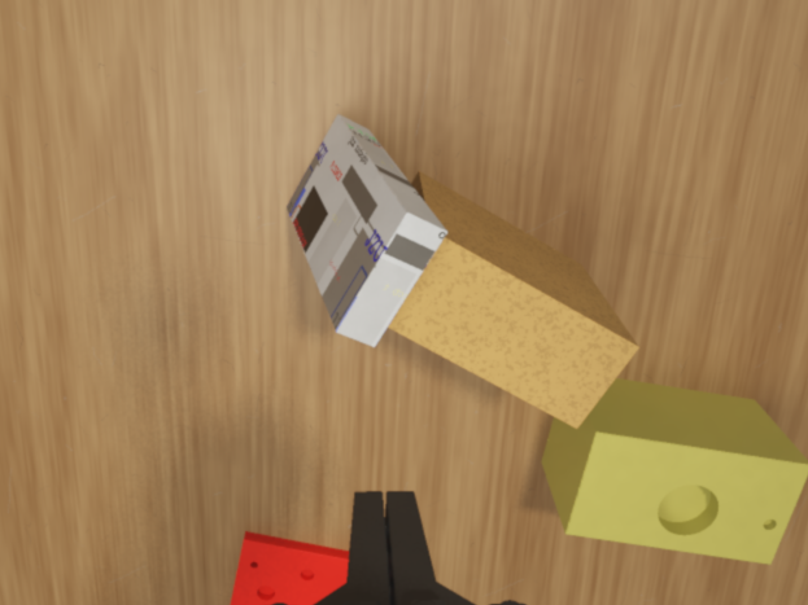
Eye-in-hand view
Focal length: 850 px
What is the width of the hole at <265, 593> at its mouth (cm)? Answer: roughly 1.1 cm
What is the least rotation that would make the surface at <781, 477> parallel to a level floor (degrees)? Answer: roughly 0 deg
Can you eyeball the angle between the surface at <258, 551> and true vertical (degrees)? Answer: roughly 89 deg
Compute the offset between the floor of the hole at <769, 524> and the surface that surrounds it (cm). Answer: roughly 0.4 cm
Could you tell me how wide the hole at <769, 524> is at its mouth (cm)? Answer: roughly 0.6 cm
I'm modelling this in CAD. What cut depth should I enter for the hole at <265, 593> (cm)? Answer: roughly 0.5 cm
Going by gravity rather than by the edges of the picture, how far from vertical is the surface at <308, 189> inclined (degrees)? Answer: roughly 17 deg
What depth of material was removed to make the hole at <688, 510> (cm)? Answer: roughly 1.1 cm
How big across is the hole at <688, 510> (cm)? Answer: roughly 3.0 cm
